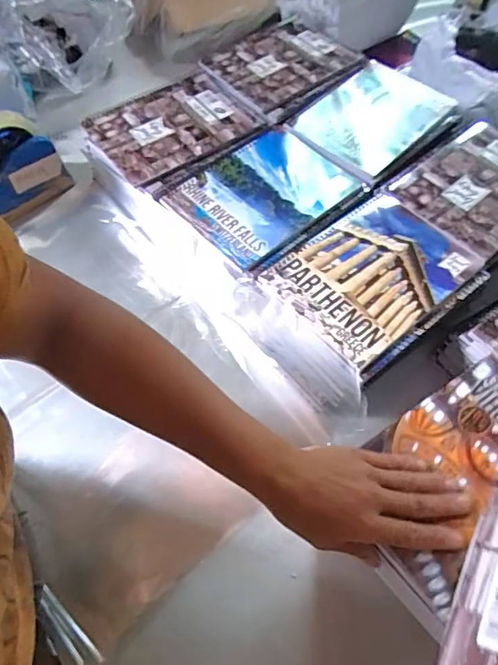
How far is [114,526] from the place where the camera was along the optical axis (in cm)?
48.4

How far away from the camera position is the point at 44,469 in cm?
48.4

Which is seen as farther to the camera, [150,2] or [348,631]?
[150,2]

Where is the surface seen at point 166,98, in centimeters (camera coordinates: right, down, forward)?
(-11.3, -31.9, 65.2)

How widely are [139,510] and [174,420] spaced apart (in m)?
0.18

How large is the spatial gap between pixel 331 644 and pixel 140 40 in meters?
0.96

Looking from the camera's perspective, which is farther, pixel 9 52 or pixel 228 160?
pixel 9 52

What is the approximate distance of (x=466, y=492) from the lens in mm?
382

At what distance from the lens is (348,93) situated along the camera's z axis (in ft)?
2.15

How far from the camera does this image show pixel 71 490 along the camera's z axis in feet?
1.58

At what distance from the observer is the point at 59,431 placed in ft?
1.64

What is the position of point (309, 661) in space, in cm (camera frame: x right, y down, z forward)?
(5.2, 28.3, 40.0)

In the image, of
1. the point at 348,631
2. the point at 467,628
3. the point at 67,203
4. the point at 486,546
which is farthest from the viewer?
the point at 67,203

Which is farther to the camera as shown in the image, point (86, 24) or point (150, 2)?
point (150, 2)

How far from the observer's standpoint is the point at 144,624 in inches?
16.31

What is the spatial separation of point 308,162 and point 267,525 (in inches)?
16.78

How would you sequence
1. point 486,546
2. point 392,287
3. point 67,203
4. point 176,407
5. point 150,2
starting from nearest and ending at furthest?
point 486,546 → point 176,407 → point 392,287 → point 67,203 → point 150,2

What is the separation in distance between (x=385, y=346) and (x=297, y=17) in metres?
0.59

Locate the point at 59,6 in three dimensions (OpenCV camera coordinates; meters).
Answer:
(-0.291, -0.499, 0.734)

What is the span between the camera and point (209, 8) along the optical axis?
0.85 m

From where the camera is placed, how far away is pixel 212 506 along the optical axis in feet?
1.51

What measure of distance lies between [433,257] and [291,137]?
0.25 meters

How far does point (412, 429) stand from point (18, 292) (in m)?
0.33
